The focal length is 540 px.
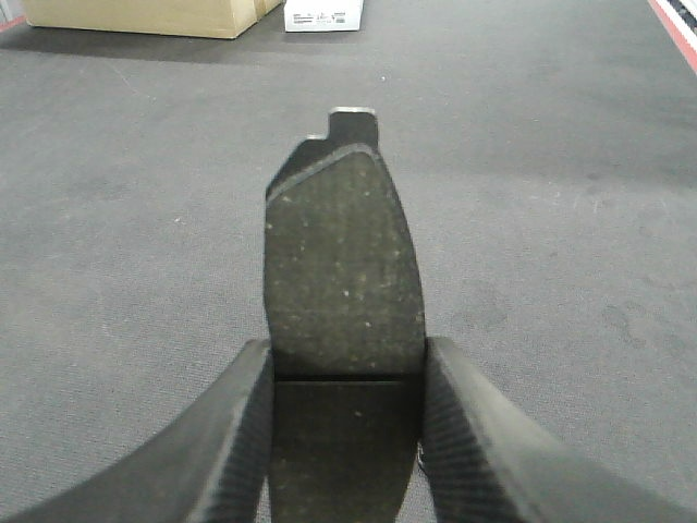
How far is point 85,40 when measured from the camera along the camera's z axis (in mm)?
1026

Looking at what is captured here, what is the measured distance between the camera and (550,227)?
53.1 cm

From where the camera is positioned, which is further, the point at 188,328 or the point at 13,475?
the point at 188,328

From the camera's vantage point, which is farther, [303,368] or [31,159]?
[31,159]

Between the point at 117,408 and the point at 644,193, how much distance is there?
0.539m

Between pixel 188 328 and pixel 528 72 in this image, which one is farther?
pixel 528 72

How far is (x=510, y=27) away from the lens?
987 millimetres

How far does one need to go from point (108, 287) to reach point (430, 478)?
44.3 cm

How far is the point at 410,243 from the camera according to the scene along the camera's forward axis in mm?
116

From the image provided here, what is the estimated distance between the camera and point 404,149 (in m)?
0.660

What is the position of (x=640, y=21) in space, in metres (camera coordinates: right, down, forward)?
(0.533, -0.406, 0.984)

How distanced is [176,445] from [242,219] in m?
0.493

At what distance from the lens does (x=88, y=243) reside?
53.8 centimetres

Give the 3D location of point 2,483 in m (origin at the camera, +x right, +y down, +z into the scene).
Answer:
(-0.224, 0.155, 0.350)

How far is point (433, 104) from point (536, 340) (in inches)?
17.03

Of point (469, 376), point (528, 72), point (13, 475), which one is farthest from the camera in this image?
point (528, 72)

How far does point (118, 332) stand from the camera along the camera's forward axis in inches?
17.54

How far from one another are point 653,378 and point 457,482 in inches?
14.37

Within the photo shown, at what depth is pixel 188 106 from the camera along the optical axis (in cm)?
77.8

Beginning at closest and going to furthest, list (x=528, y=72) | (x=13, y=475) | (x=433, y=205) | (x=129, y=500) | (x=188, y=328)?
(x=129, y=500), (x=13, y=475), (x=188, y=328), (x=433, y=205), (x=528, y=72)

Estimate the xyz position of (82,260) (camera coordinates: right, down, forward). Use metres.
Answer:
(-0.254, 0.016, 0.518)

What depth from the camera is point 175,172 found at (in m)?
0.638

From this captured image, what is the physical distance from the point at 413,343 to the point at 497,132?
61.7 centimetres
